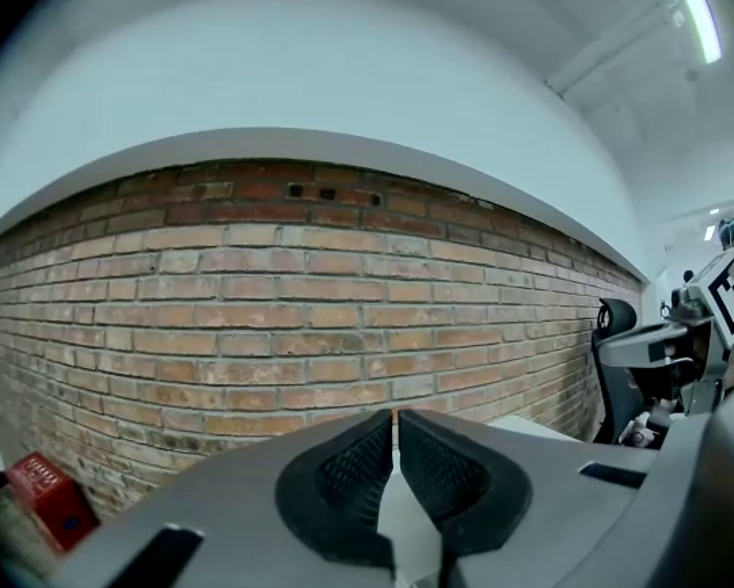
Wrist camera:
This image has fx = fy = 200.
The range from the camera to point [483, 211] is 57 centimetres.
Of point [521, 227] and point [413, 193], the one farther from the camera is point [521, 227].
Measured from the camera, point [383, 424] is 9 centimetres away.
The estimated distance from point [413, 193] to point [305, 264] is 34 centimetres.
